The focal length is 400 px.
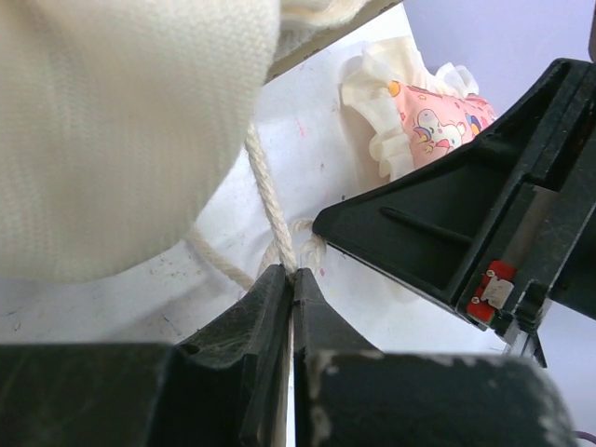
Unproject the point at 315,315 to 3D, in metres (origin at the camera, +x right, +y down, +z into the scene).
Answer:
(0.004, 0.022, 0.094)

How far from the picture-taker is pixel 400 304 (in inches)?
12.85

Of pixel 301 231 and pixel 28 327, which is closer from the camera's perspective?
pixel 28 327

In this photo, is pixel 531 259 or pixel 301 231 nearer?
pixel 531 259

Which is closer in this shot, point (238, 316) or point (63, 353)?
point (63, 353)

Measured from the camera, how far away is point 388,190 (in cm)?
17.6

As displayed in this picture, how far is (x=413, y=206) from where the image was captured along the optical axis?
169mm

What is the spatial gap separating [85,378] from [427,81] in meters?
0.387

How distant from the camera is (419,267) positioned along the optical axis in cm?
16.0

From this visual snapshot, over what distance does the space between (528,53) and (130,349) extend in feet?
1.713

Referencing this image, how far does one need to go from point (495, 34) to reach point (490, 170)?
0.380 m

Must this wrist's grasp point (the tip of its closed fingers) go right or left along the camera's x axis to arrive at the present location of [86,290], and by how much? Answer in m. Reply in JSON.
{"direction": "left", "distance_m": 0.084}

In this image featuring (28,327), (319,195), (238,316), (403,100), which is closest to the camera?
(238,316)

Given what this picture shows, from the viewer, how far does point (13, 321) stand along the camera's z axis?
0.481 ft

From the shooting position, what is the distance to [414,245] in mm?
165

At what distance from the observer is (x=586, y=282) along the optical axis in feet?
0.422

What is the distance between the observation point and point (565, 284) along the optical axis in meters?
0.134

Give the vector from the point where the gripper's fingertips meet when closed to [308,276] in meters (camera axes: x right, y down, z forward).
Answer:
(0.006, -0.002, -0.021)

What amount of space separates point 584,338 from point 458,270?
50.0cm

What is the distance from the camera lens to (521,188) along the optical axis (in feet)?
0.437

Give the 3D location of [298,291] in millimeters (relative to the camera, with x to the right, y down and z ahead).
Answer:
(0, 19, 113)

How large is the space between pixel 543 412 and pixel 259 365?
0.050 metres

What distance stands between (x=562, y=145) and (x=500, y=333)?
6.7 centimetres

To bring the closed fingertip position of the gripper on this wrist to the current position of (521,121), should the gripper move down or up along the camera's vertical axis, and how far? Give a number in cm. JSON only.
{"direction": "up", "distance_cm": 5.7}

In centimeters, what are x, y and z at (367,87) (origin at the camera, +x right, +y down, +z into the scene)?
(5.3, -10.4, 30.8)

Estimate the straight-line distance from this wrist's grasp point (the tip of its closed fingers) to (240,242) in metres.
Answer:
0.082

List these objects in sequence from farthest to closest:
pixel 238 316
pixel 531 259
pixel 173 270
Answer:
1. pixel 173 270
2. pixel 531 259
3. pixel 238 316
